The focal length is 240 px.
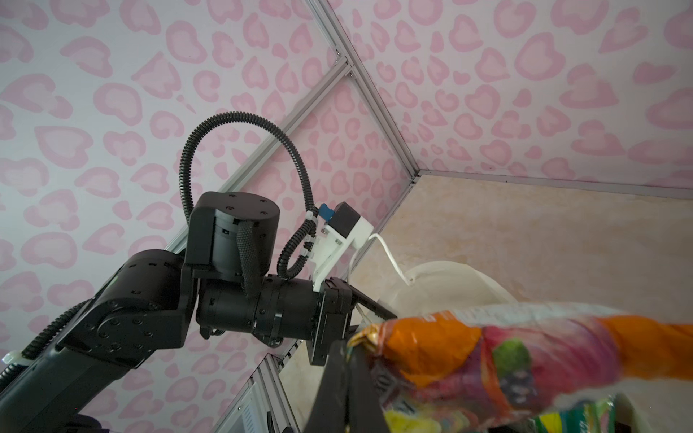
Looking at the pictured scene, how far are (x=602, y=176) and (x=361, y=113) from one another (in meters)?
0.56

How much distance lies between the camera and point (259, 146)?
58.9cm

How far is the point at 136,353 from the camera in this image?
0.622ft

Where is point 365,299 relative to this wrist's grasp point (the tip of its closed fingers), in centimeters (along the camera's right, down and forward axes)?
(2.4, 3.3, 17.1)

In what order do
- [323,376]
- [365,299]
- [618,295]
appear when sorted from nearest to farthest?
[323,376]
[365,299]
[618,295]

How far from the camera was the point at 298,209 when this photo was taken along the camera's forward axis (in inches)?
27.41

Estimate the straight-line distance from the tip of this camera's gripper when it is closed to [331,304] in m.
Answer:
0.14

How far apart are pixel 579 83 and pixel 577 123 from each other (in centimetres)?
7.3

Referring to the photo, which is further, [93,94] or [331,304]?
[93,94]

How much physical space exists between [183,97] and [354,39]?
0.43 m

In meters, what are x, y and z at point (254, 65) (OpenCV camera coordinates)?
(-0.210, -0.335, 0.566)

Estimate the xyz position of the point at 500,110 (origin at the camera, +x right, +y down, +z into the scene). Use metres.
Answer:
(0.329, -0.211, 0.509)

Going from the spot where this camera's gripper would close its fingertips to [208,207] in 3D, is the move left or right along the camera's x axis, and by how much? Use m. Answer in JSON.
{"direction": "left", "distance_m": 0.105}

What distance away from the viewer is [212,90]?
536 mm

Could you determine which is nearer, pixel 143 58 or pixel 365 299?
pixel 365 299

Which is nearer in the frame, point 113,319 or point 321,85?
point 113,319

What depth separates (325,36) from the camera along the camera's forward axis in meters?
0.63

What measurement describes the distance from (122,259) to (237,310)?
48.1 centimetres

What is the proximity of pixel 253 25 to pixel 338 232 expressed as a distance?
55.3cm

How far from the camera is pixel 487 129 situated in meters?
0.56

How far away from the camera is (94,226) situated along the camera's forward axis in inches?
19.02

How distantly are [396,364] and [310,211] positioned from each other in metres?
0.18

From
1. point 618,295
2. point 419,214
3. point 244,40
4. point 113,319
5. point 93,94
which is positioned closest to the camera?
point 113,319

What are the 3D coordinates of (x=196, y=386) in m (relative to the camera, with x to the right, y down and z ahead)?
(-0.391, 0.417, 0.639)

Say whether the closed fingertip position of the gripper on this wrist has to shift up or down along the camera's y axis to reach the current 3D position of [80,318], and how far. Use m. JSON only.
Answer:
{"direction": "down", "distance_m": 0.022}

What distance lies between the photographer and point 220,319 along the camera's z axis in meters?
0.21

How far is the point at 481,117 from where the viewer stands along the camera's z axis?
550mm
